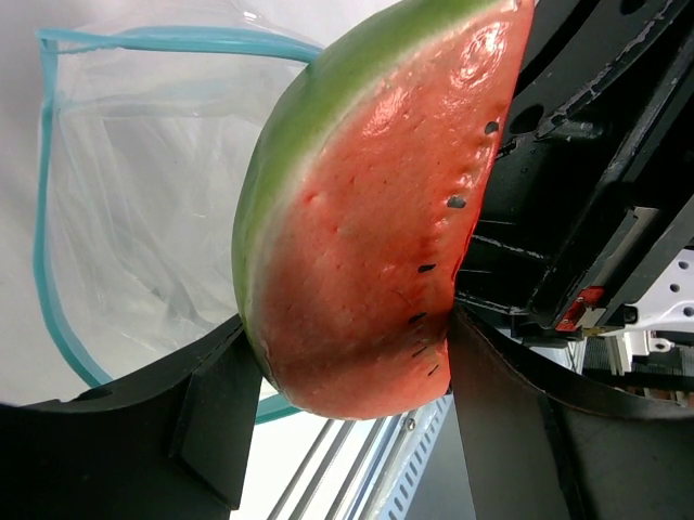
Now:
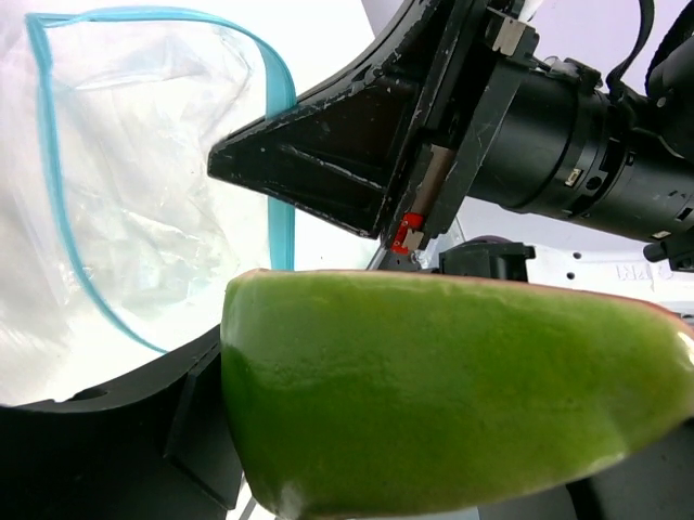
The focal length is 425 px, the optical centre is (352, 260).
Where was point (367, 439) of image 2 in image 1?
moved
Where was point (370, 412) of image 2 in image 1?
moved
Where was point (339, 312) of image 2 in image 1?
moved
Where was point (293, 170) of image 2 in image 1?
hidden
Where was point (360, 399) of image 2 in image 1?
moved
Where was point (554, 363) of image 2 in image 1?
moved
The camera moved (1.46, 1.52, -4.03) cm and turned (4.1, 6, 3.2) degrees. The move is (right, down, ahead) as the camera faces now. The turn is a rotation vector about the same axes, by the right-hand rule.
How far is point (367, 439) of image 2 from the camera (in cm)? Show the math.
Match in image 1: it moved, so can't triangulate
Estimated depth ≈ 6.0 cm
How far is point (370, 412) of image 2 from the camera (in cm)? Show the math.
Match in image 1: it moved, so can't triangulate
Estimated depth ≈ 6.1 cm
